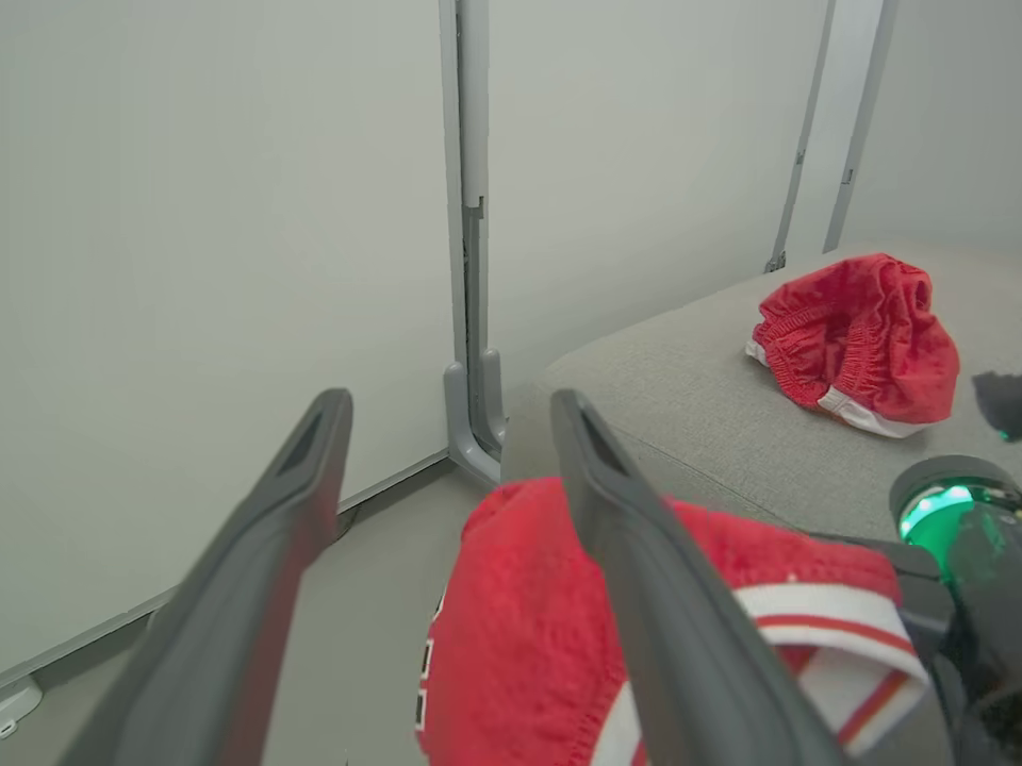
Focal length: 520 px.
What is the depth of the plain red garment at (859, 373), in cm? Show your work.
Physical size ≈ 15.7 cm
Opposite edges: (821, 268), (882, 435)
Apparent size = √((882 − 821)² + (435 − 268)²) = 178 px
Distance = focal length × physical size / apparent size = 520 × 15.7 / 178 = 45.9 cm
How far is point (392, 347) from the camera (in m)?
0.767
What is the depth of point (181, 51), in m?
0.489
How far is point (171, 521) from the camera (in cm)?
64.4
